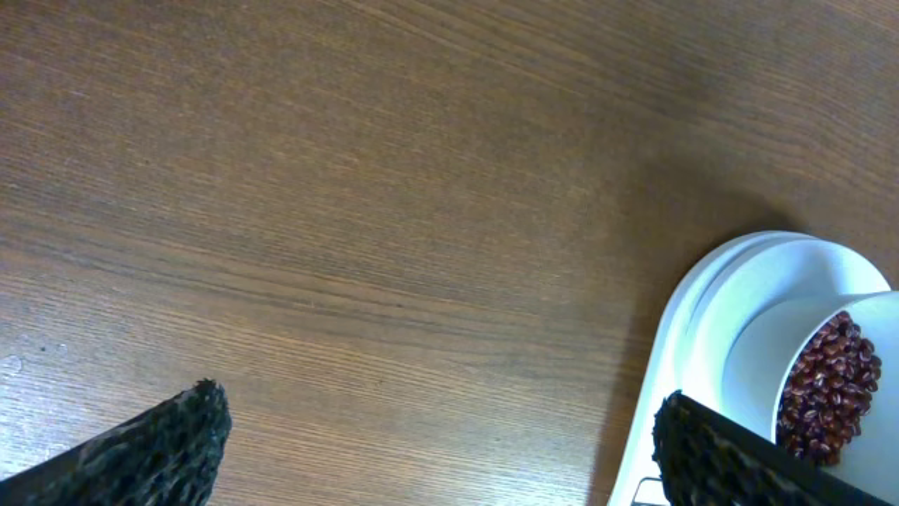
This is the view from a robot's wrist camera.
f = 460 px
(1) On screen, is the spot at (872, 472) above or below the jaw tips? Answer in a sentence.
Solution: In the picture, the spot at (872, 472) is below the jaw tips.
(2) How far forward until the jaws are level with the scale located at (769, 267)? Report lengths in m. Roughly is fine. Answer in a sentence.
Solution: The gripper's remaining advance to be level with the scale located at (769, 267) is 0.15 meters.
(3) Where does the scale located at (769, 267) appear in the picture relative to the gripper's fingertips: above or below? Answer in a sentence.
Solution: In the picture, the scale located at (769, 267) is above the gripper's fingertips.
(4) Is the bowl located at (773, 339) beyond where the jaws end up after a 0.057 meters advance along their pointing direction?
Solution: yes
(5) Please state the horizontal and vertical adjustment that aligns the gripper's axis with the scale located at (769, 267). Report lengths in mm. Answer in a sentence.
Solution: To center the scale located at (769, 267) on the tool axis, the gripper moves 178 millimeters to the right and 46 millimeters down.
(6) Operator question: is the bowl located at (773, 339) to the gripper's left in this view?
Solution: no
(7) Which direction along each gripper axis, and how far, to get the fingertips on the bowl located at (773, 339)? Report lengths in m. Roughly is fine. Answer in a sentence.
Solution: The TCP reaches the bowl located at (773, 339) after a tool-frame translation of 0.17 meters to the right, 0.07 meters down and 0.12 meters forward.
